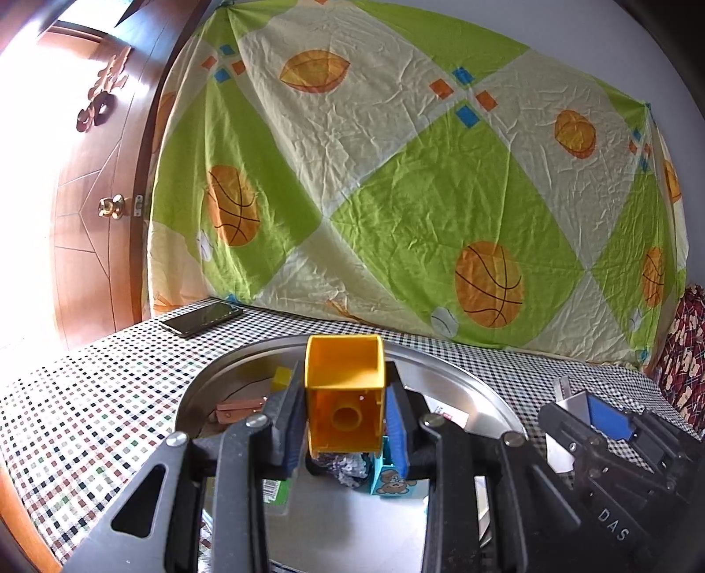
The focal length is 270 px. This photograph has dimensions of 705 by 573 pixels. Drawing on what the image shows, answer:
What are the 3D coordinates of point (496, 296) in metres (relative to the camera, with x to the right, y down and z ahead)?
(0.284, -0.009, 0.447)

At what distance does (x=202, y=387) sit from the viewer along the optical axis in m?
0.19

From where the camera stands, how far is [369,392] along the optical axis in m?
0.10

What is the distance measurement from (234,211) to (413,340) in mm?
427

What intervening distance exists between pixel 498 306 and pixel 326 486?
1.425 feet

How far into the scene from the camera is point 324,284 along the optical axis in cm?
51.1

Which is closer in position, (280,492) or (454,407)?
(280,492)

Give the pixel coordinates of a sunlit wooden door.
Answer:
(88, 199)

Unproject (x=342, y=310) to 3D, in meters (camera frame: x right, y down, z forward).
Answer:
(-0.004, 0.017, 0.525)

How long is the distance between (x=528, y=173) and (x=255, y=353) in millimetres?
538

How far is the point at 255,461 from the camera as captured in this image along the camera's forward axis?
60 mm

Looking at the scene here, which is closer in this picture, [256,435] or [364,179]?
[256,435]

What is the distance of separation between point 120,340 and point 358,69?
62.9cm

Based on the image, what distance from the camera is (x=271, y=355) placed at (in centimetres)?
27.6

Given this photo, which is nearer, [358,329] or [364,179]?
[364,179]

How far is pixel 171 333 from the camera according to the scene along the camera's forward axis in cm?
36.9

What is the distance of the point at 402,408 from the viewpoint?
84 millimetres

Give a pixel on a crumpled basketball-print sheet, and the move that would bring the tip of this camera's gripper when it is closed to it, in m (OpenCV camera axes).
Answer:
(397, 199), offset (0.091, -0.211, 0.304)

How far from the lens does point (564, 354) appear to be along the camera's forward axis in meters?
0.45
